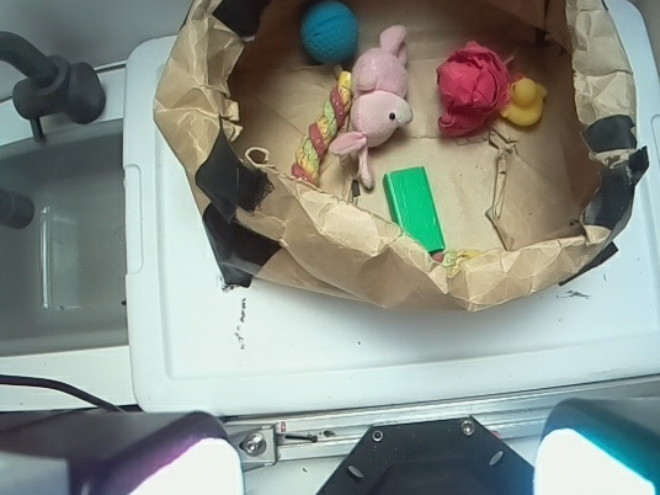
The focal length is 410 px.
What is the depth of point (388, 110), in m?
0.270
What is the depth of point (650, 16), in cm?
28.7
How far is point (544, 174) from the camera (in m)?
0.292
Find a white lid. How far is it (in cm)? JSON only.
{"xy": [406, 341], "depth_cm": 28.6}
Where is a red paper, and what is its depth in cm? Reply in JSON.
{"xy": [473, 88], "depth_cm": 25.2}
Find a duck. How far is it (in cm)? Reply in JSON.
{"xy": [527, 105], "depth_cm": 27.9}
